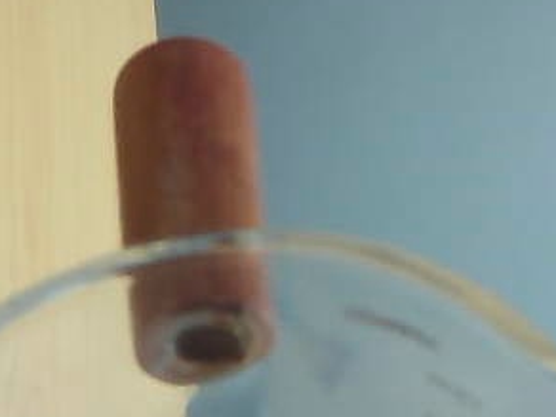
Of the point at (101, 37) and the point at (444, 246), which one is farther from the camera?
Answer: the point at (444, 246)
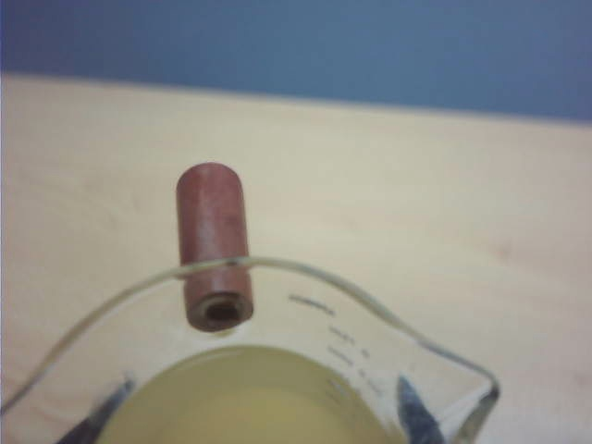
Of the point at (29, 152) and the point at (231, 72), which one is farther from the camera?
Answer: the point at (231, 72)
